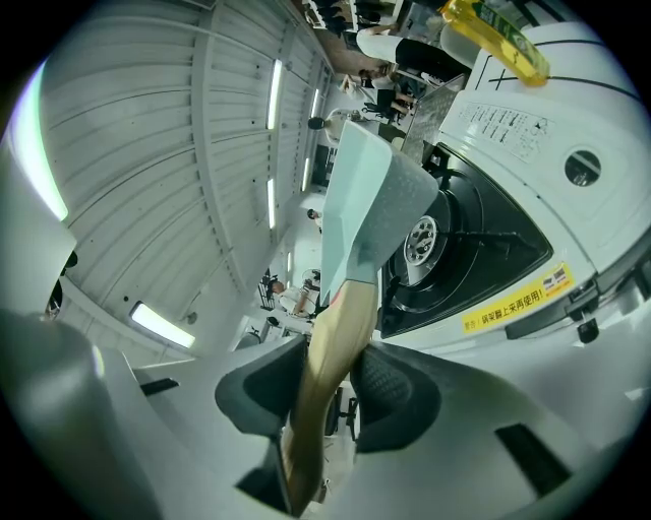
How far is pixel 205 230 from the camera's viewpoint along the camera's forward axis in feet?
6.682

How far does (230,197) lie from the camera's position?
2399mm

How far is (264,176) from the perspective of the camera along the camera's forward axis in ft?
10.892

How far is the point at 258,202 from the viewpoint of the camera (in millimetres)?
3459

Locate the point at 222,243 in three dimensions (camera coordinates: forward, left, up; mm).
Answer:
(2444, 1921, 322)

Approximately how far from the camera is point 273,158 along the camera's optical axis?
10.476ft

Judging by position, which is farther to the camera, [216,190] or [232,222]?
[232,222]

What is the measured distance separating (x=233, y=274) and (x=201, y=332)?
4.565 ft

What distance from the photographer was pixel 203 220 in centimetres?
193.2

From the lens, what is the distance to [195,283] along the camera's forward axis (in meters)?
2.047

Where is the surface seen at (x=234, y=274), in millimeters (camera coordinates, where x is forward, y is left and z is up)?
(3118, 2105, -310)

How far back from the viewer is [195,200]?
1.661 meters

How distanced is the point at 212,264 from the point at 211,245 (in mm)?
375

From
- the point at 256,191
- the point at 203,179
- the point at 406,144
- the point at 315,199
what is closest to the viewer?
the point at 406,144

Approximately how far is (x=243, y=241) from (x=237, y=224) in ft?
1.667

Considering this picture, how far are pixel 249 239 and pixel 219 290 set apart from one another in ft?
4.709

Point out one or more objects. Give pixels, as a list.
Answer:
- black burner [453, 248]
- handle [336, 325]
- pan [363, 203]
